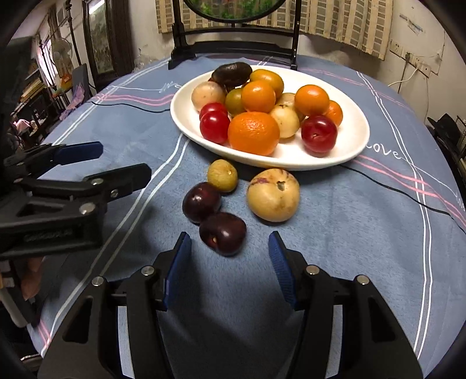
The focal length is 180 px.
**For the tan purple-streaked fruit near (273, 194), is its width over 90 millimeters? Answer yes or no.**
no

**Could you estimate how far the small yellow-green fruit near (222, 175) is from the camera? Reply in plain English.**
The distance between the lens and the small yellow-green fruit near (222, 175) is 14.0 centimeters.

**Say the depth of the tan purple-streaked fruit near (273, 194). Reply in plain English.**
From where the picture was taken, the tan purple-streaked fruit near (273, 194) is about 11.8 centimeters away.

